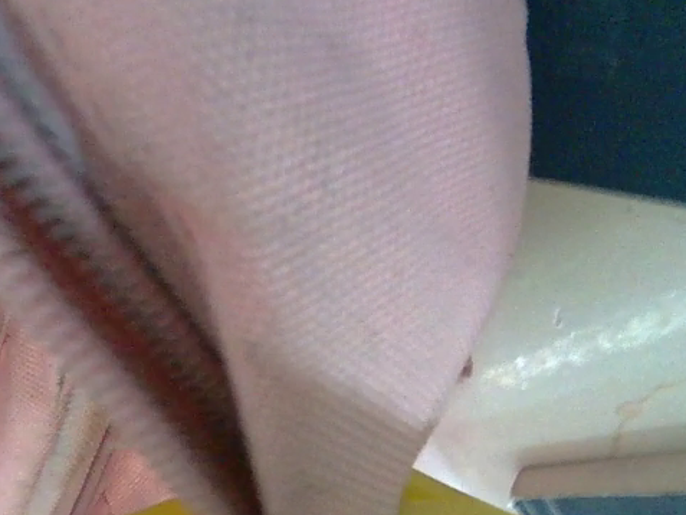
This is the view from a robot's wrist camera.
Q1. Would you say point (x=311, y=266) sits under 20 mm away from the camera?
A1. no

Q2. I want to know how far point (x=193, y=471) is from the camera. (in millimeters) Roughly is fine. Answer in a sentence.
A2. I'd say 51 mm.

Q3. I want to know how far the zip teeth @ (x=32, y=292) is from the camera. (in millimeters) Roughly is fine. Tell me briefly.
A3. Close to 44 mm.

